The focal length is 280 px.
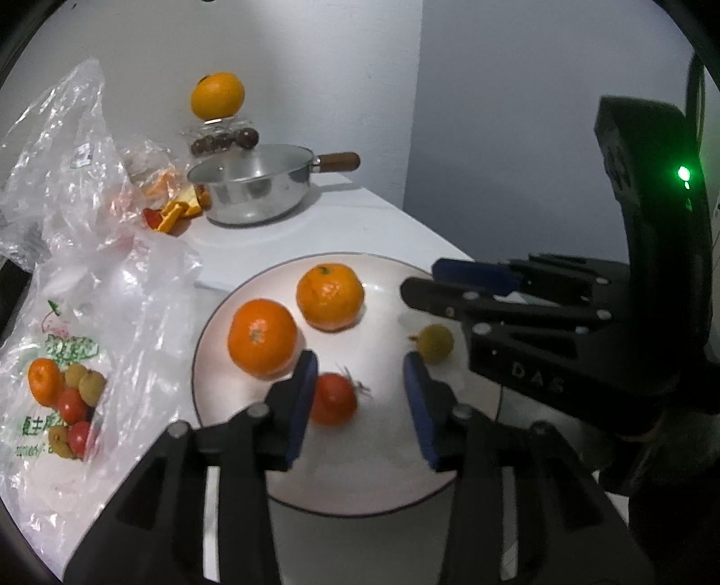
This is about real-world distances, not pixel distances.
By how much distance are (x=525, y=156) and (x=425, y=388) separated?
1.282 ft

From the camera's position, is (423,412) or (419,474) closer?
(423,412)

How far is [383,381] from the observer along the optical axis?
158 mm

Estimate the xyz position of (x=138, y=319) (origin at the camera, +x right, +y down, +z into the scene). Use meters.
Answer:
(-0.137, 0.018, 0.132)

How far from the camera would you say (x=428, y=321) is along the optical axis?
0.190 meters

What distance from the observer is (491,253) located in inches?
17.52

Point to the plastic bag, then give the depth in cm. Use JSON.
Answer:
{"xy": [139, 322], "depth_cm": 13.1}

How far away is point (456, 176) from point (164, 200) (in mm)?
473

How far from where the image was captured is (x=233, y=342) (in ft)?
0.442

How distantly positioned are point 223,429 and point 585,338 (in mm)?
123

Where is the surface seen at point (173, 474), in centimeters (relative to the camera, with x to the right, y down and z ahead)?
(-4.8, 4.8, 4.8)

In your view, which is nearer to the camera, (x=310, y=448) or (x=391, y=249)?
(x=310, y=448)

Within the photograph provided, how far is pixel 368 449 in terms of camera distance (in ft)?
0.410

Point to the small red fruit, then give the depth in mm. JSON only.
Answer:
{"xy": [335, 398], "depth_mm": 126}

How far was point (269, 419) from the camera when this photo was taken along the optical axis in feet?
0.252

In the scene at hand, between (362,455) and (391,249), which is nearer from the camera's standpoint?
(362,455)

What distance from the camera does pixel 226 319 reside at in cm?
16.0

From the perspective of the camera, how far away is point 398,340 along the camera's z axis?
0.597 ft

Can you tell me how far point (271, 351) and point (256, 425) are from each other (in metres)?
0.067
